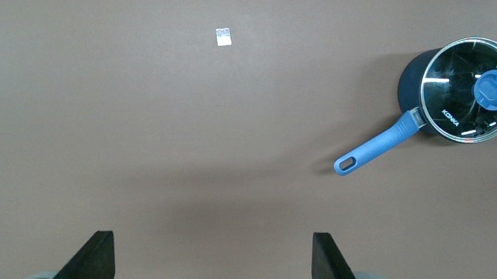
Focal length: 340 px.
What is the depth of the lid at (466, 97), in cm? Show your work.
Real size ≈ 16.7 cm
Opposite edges: (466, 38), (466, 142)
Apparent size = 142 − 38 = 104 px
Depth = focal length × real size ÷ apparent size = 340 × 16.7 ÷ 104 = 54.6 cm
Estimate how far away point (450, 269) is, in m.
0.648
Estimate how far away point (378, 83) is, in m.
0.622
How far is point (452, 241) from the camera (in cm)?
64.4
